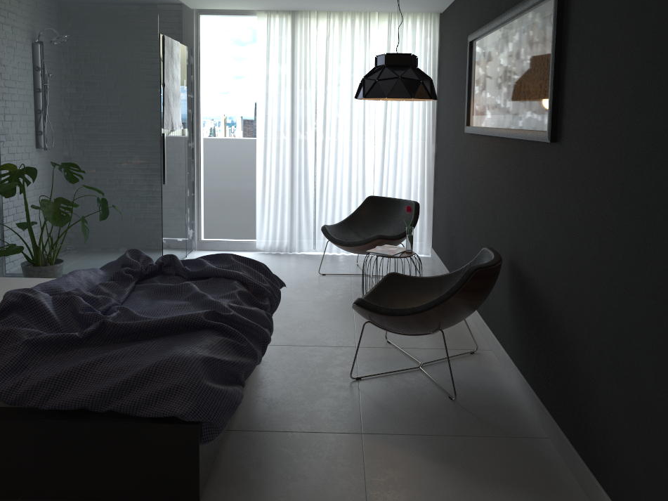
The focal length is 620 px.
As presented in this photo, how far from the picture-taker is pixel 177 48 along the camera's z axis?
557 cm

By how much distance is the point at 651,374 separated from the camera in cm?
199

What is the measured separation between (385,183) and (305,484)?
4.27 metres

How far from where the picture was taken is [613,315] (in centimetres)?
225

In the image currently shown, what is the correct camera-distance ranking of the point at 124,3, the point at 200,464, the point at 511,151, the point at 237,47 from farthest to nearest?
the point at 237,47 > the point at 124,3 > the point at 511,151 > the point at 200,464

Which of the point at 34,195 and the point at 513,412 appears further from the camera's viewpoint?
the point at 34,195

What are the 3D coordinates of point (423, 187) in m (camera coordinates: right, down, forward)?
(0.92, -0.65, 6.37)

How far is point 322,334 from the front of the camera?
419cm

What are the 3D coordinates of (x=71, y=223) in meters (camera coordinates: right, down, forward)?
(-2.27, -0.24, 5.38)

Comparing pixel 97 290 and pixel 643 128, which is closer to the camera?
pixel 643 128

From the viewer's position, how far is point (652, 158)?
6.39ft

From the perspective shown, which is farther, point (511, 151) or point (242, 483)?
point (511, 151)

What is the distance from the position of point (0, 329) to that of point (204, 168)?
4.23m

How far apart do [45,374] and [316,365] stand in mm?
1661

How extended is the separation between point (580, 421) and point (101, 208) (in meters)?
3.95

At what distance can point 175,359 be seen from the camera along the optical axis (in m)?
2.38

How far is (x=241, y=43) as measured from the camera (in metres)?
6.24

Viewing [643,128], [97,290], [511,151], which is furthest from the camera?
[511,151]

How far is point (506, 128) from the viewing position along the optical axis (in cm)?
353

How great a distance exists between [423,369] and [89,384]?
194cm

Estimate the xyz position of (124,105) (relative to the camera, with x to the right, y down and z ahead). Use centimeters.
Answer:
(-177, -123, 516)

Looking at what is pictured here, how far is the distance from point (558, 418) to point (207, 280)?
1797mm

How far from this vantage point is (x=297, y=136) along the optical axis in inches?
250
